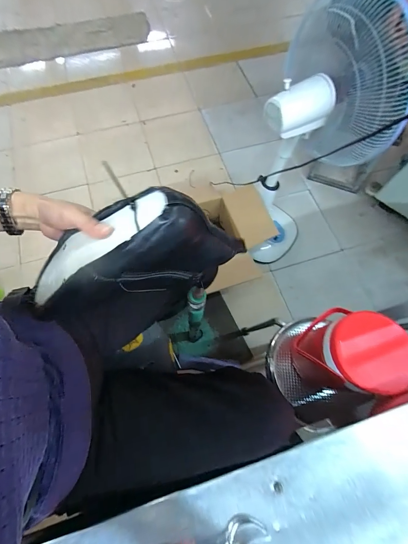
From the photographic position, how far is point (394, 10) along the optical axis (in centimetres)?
59.2

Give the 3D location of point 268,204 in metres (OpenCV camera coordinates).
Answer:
(0.327, -0.348, 1.345)

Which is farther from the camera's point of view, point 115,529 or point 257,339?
point 257,339

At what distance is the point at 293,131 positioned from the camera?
756 mm

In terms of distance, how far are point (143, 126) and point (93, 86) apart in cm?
61.6

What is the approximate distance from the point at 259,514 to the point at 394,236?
1.500m

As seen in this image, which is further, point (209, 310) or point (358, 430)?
point (209, 310)

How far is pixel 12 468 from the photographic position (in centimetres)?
17.7

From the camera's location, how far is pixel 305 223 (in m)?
1.402

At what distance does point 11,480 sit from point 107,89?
87.19 inches

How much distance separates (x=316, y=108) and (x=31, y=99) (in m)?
2.022

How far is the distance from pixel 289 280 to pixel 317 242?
264 mm

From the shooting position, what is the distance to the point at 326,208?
151.7 cm

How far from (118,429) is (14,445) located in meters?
0.263

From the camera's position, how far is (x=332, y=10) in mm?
593

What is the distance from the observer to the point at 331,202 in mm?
1511

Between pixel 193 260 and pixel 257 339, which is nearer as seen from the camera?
pixel 193 260

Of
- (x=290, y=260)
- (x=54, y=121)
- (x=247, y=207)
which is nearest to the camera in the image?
(x=247, y=207)

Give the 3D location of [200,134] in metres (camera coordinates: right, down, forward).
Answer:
(-0.024, -0.894, 1.687)

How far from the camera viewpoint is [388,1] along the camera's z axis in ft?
1.903

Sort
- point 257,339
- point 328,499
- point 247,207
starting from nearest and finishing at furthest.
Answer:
point 328,499
point 247,207
point 257,339

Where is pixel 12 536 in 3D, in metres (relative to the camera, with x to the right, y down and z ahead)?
(-0.121, 0.167, 0.163)

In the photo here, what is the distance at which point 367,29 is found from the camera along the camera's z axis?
2.007ft
